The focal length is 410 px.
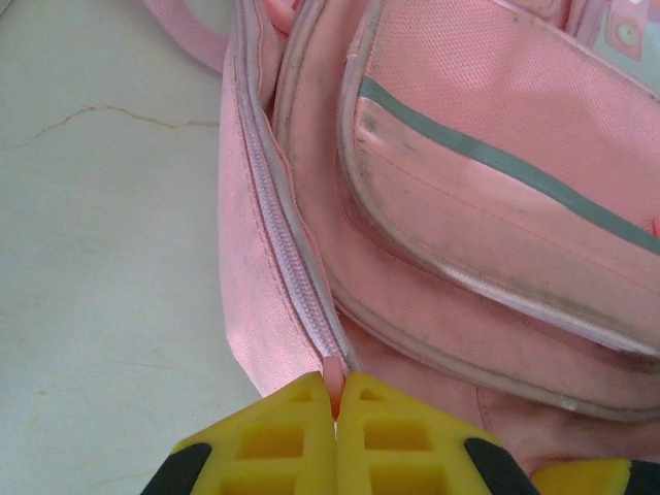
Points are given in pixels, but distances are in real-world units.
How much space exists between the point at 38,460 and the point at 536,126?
258mm

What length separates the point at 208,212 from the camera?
0.646ft

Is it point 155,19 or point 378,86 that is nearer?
point 378,86

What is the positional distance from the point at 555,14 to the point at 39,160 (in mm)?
271

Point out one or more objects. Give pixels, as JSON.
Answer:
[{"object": "zip", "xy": [294, 268]}]

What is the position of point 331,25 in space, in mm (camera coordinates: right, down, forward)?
(0, -91, 165)

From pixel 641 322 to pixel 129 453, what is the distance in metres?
0.23

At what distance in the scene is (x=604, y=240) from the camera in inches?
7.11

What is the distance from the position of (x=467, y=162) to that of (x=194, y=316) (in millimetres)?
139

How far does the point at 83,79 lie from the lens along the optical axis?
192mm

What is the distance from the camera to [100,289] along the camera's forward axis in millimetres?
179

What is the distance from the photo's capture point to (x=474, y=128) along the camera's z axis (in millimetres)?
175

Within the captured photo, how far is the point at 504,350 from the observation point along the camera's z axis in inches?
6.02

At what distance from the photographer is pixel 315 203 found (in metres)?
0.14

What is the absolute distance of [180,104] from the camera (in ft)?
0.66

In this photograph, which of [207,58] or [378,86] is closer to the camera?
[378,86]

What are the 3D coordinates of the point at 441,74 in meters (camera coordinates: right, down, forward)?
(0.048, -0.074, 0.174)
